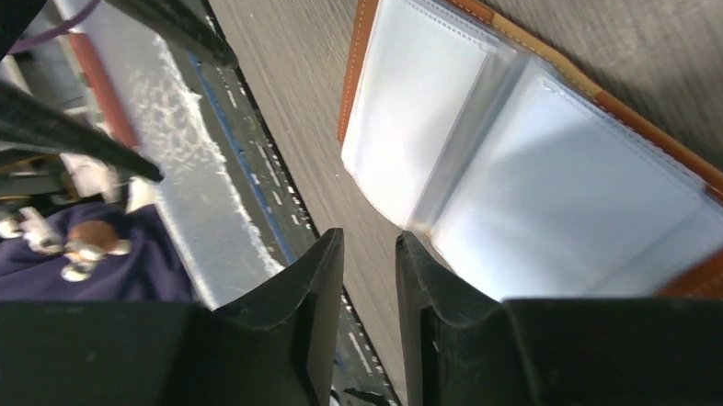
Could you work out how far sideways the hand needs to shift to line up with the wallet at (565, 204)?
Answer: Right by 63 mm
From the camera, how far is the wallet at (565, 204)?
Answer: ~126 mm
